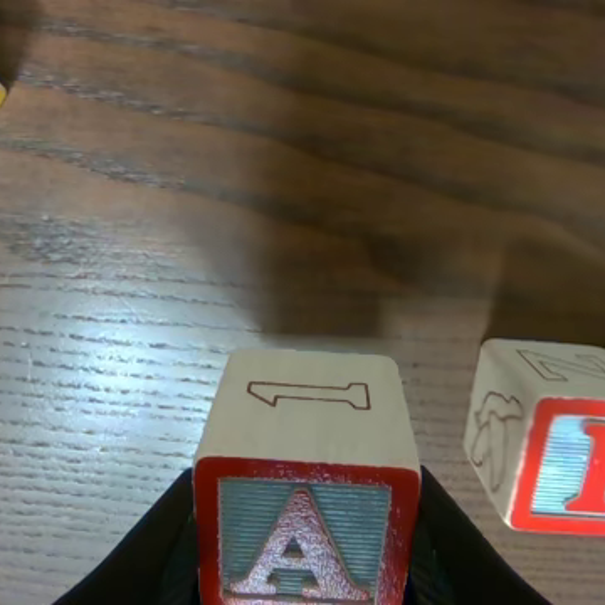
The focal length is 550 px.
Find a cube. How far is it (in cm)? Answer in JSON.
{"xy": [575, 422], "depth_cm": 9.9}
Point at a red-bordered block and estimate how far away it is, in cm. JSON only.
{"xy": [602, 446], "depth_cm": 10.1}
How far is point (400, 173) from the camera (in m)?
0.117
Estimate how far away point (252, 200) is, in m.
0.118
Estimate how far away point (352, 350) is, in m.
0.128
